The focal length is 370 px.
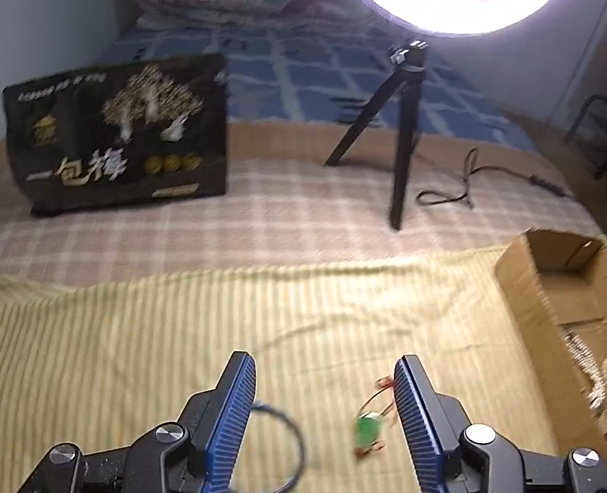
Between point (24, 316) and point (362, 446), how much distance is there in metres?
0.297

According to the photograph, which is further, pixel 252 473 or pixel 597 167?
pixel 597 167

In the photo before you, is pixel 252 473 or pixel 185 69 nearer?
pixel 252 473

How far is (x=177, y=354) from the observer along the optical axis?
0.263 m

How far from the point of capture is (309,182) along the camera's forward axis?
0.433 meters

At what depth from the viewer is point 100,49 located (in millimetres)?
741

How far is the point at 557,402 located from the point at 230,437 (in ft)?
1.008

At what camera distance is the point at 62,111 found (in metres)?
0.285

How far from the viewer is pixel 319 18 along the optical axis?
3.064 ft

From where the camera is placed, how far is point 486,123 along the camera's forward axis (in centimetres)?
71.3

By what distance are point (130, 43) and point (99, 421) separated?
91.9 cm

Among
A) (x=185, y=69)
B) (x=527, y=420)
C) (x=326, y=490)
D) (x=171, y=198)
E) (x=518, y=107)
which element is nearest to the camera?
(x=326, y=490)

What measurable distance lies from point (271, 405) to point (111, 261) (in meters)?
0.195

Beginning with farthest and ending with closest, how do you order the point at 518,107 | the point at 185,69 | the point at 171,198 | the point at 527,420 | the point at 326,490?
the point at 518,107
the point at 171,198
the point at 185,69
the point at 527,420
the point at 326,490

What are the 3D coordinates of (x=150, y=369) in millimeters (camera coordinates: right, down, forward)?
(-115, 90, 250)

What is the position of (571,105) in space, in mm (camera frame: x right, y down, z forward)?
(1602, -894, 1698)

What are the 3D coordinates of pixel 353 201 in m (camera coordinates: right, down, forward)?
(0.057, -0.052, 0.422)

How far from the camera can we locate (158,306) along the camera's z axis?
28.8 cm

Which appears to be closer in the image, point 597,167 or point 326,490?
point 326,490

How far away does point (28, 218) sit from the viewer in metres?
0.329

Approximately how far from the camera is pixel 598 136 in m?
1.799

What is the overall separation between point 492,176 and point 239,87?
451 mm

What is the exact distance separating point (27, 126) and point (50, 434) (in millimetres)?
278
